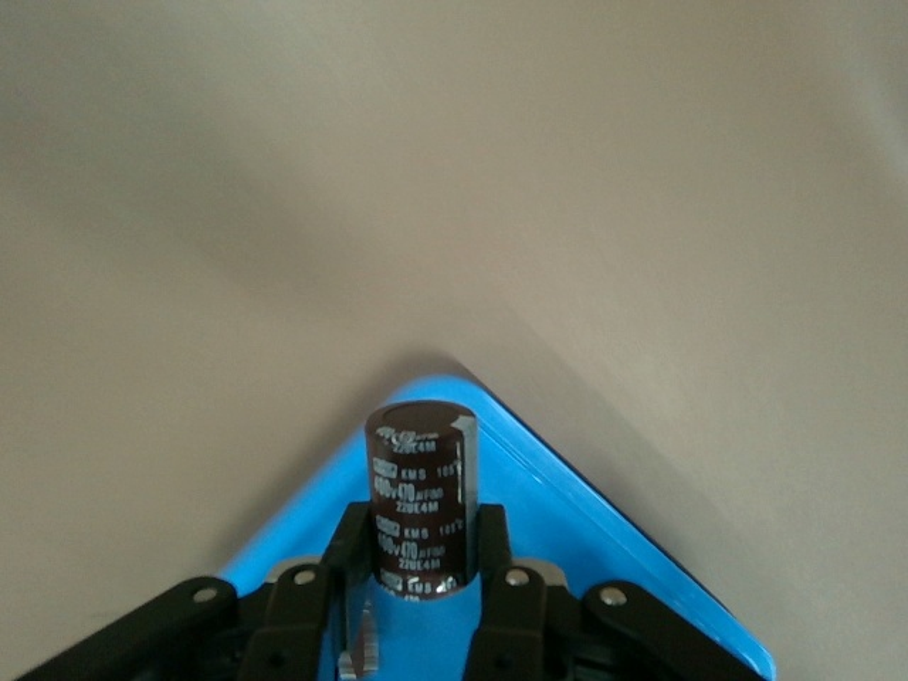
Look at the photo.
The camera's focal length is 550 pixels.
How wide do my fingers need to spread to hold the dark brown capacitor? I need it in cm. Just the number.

2.8

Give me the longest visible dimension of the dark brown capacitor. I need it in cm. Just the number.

5.3

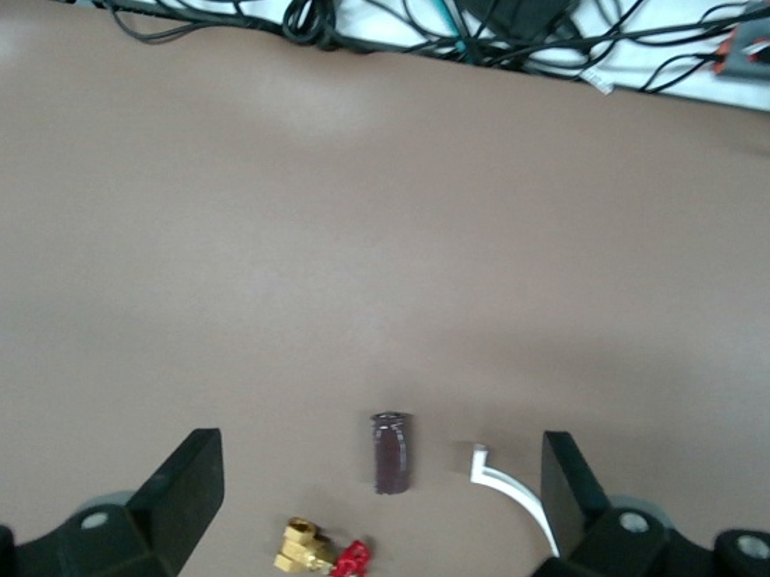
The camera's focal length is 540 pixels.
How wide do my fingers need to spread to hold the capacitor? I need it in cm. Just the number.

3.2

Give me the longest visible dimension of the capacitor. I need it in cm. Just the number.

6.5

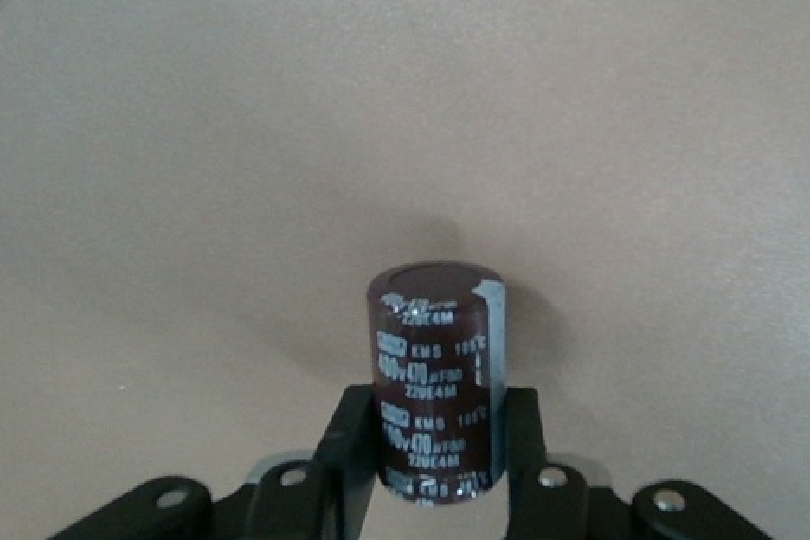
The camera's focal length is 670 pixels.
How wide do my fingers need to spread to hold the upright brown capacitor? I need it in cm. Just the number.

2.8

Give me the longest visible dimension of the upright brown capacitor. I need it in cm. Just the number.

5.1

